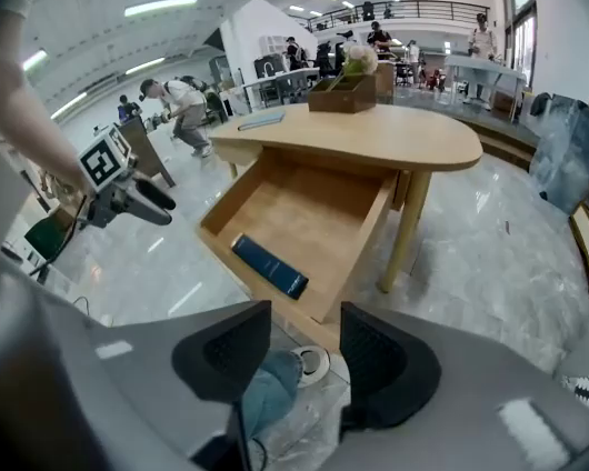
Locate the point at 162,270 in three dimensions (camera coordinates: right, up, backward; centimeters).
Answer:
(-67.5, -18.9, -74.7)

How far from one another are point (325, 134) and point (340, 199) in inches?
5.44

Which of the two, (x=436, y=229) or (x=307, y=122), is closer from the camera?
(x=307, y=122)

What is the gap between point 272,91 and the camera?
2901 mm

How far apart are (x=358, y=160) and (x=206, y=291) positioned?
693 millimetres

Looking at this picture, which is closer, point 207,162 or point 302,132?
point 302,132

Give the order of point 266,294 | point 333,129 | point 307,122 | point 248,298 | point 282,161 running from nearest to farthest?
point 266,294 → point 333,129 → point 307,122 → point 282,161 → point 248,298

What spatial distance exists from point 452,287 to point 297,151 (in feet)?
2.189

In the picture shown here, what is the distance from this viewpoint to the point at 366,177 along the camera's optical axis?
32.7cm

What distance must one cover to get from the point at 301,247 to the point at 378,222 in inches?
5.61

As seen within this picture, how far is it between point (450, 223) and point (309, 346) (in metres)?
0.764

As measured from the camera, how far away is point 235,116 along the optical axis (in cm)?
347.2

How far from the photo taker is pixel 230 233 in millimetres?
397

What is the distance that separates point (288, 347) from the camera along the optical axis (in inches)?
17.90

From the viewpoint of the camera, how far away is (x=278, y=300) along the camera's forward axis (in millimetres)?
226

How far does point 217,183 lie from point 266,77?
306.4 cm

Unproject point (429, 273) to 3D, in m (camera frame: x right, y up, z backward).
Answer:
(0.470, -0.144, -0.485)

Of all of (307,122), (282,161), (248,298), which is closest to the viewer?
(307,122)

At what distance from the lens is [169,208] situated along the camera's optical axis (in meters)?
0.313

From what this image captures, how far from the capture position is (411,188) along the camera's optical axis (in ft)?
0.870

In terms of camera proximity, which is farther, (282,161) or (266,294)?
(282,161)

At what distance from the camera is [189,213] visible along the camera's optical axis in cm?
104.6

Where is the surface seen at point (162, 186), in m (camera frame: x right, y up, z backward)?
(-1.457, 0.513, -1.552)
